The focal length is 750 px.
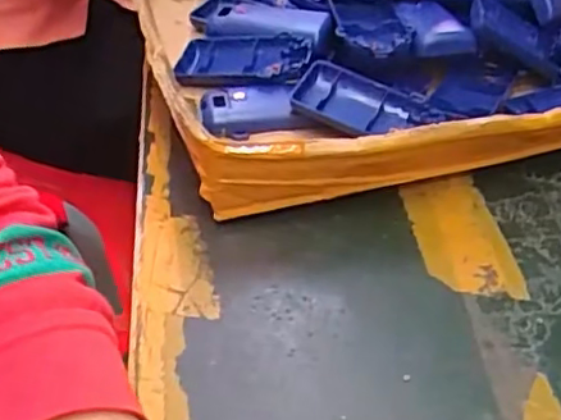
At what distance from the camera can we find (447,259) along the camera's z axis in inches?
16.22

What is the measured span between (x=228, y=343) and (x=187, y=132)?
11.9 centimetres

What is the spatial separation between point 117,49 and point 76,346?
614 mm

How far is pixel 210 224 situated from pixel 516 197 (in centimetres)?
18.4

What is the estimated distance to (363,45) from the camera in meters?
0.497

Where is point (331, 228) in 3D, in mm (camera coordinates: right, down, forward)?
(30, 11, 438)

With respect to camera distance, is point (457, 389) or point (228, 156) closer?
point (457, 389)

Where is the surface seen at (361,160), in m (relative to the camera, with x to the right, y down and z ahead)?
(0.045, -0.027, 0.416)

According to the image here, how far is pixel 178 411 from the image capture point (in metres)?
0.348

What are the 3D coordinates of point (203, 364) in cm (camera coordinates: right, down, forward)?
(-3.8, 7.6, 36.8)

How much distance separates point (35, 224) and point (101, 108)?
518mm

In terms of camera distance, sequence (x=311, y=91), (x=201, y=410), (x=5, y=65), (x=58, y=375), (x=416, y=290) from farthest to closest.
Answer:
(x=5, y=65) > (x=311, y=91) > (x=416, y=290) > (x=201, y=410) > (x=58, y=375)

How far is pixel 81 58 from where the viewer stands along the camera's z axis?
0.792m

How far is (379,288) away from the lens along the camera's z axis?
15.96 inches

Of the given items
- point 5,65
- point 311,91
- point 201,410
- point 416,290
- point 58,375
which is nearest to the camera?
point 58,375

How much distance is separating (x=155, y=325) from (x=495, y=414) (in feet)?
0.572

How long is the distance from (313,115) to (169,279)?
141 millimetres

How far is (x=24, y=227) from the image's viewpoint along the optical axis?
0.299 meters

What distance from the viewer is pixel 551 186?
45.2cm

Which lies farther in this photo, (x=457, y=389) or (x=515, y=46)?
(x=515, y=46)

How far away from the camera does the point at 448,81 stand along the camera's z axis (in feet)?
1.667

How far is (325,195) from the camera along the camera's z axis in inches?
17.21

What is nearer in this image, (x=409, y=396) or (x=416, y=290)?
(x=409, y=396)
